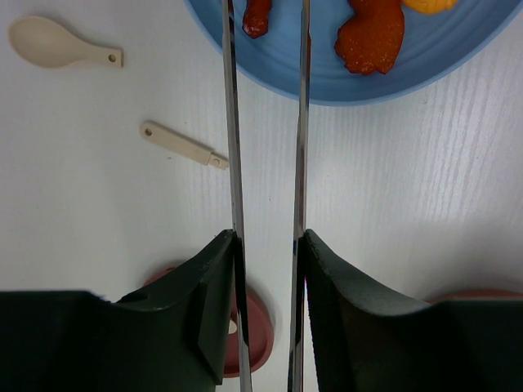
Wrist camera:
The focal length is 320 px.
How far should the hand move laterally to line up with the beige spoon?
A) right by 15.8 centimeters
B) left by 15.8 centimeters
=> B
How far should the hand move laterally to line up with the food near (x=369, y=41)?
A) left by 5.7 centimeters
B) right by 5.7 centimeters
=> B
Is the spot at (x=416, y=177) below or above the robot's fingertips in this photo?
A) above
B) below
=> A
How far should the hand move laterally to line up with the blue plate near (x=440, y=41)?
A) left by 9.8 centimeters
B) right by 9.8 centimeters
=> B
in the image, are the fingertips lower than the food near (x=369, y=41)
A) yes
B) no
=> A
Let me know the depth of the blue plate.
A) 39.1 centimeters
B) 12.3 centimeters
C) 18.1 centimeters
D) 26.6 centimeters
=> C
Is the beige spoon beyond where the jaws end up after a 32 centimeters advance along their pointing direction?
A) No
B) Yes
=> A
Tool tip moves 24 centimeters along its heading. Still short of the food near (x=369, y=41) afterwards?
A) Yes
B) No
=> B
